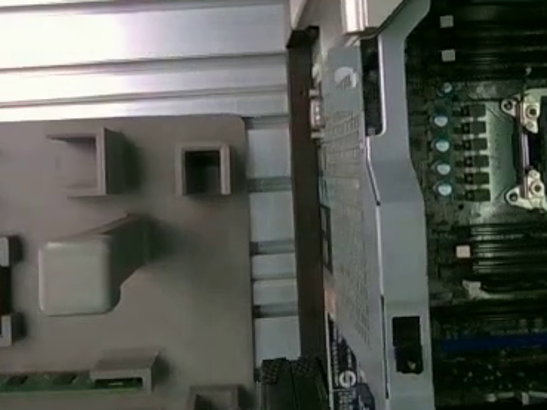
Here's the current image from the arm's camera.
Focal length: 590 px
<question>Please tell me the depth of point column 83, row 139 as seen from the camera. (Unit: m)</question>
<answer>That's 0.34 meters.</answer>
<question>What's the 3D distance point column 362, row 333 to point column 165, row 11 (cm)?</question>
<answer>My estimate is 23 centimeters.</answer>
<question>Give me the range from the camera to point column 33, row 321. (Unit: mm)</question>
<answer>The depth is 364 millimeters.</answer>
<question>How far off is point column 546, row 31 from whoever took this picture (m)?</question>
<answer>It's 0.36 meters away.</answer>
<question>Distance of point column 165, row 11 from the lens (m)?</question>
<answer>It's about 0.36 meters away.</answer>
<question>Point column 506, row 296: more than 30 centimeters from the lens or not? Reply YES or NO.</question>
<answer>YES</answer>
